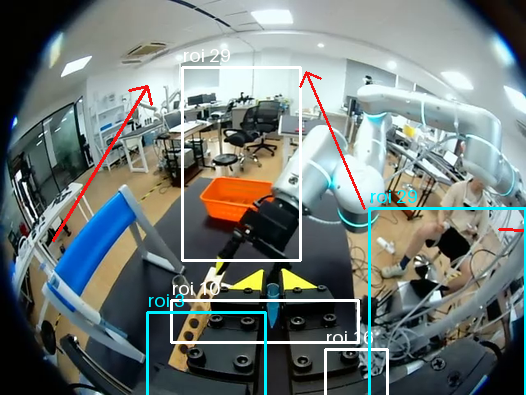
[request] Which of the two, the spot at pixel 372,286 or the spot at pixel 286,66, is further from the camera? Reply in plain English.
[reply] The spot at pixel 286,66, it's more distant.
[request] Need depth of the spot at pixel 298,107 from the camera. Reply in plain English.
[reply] 437.4 centimetres, roughly.
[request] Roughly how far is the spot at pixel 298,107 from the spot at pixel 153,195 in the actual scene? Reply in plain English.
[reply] Around 430.0 centimetres.
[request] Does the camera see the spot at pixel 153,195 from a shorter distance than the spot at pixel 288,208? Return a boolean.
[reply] False
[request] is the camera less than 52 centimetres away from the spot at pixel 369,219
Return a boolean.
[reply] True
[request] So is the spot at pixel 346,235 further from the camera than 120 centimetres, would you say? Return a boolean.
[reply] False
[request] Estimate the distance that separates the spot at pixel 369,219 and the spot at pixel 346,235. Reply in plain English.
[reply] I'd say 27.1 centimetres.
